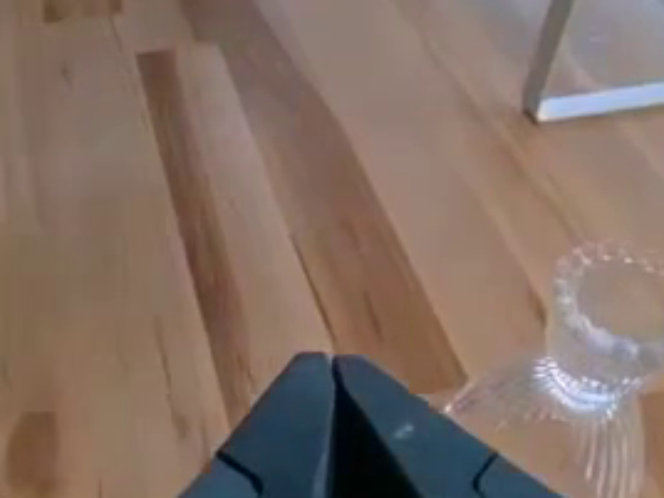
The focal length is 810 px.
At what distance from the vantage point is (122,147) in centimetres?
36.1

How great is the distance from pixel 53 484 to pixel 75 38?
0.835 ft

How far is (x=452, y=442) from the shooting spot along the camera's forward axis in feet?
0.258

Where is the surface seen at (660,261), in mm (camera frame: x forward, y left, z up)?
(342, -134, -5)

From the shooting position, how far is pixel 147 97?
1.267 ft

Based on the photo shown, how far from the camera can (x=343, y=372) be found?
9.7cm

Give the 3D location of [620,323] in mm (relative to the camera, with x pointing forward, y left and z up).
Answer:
(202, -70, -18)

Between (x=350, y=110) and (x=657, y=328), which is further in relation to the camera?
(x=350, y=110)

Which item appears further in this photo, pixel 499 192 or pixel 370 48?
pixel 370 48

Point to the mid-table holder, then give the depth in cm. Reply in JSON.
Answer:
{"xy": [603, 375], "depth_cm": 20.8}

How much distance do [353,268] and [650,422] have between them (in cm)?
12.0

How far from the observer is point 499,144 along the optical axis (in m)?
0.385

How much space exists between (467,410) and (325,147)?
14.6 centimetres

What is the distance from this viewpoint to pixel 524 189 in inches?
14.34

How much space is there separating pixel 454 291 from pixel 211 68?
0.583 feet

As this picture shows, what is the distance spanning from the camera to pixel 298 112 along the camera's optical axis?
1.274ft

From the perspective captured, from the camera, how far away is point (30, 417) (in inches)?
10.40

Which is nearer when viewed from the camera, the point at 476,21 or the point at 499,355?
the point at 499,355
